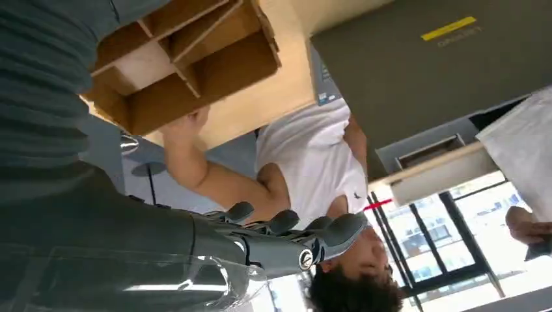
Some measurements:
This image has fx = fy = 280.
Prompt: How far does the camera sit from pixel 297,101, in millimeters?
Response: 656 millimeters or so.

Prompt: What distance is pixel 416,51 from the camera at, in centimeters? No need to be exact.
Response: I'd estimate 38 centimeters.

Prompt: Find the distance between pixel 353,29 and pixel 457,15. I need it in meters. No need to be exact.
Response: About 0.14 meters.

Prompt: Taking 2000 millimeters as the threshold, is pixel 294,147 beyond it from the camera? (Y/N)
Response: N

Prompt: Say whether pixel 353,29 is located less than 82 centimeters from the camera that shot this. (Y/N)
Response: Y

